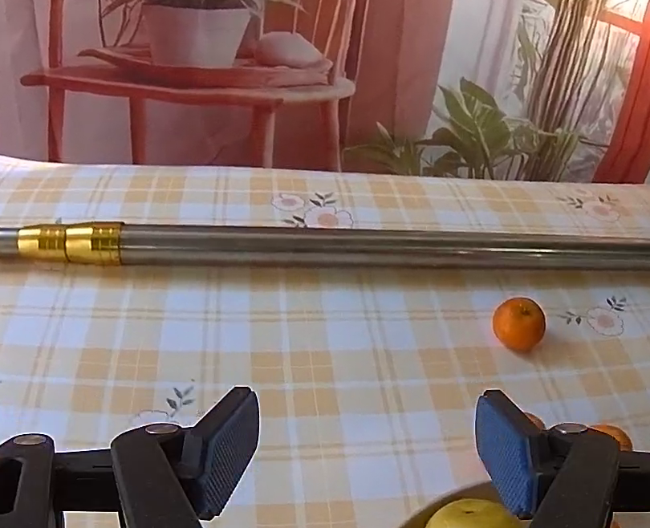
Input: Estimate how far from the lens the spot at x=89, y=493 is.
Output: about 0.090 meters
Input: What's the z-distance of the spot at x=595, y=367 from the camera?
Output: about 0.357 meters
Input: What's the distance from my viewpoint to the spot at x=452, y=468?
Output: about 0.295 meters
